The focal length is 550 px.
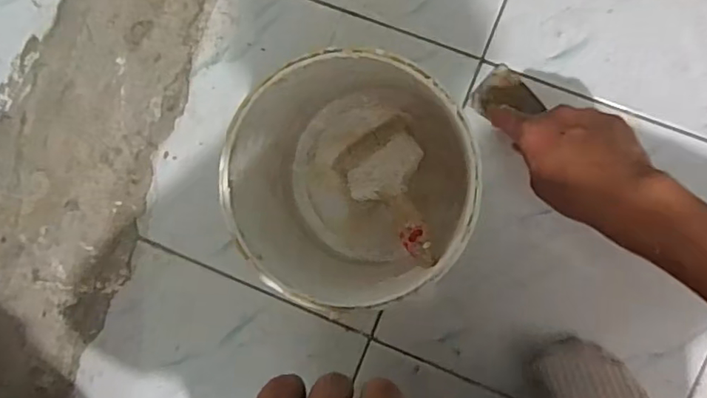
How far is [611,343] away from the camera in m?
0.533

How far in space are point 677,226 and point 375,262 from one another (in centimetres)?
30.9

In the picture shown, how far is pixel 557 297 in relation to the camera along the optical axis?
546 millimetres

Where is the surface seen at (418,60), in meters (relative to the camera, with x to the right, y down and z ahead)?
(0.064, -0.136, 0.544)

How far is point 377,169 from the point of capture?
501 millimetres

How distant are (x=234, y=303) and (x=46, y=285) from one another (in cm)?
21.3

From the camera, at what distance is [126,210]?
0.601 m

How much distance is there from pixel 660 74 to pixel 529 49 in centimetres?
12.0

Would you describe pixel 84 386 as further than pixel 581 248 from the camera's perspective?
Yes

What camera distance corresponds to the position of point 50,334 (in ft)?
2.040

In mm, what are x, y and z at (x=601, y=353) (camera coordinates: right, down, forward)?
(234, 146, 522)

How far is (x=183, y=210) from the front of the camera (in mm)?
595

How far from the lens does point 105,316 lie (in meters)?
0.617

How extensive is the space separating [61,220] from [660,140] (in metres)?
0.611

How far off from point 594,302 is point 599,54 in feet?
0.773

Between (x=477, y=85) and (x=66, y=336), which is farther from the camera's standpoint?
(x=66, y=336)

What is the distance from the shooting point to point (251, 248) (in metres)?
0.400

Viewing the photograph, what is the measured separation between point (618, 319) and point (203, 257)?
0.425 meters

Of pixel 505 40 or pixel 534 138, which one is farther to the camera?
pixel 505 40

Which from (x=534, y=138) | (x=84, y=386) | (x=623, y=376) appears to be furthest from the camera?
(x=84, y=386)

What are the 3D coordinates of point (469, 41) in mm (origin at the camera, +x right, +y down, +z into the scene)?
(112, -153, 535)

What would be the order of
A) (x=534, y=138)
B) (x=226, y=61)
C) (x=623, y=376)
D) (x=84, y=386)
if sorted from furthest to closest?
(x=84, y=386) > (x=226, y=61) > (x=623, y=376) > (x=534, y=138)

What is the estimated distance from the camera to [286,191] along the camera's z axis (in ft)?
1.764
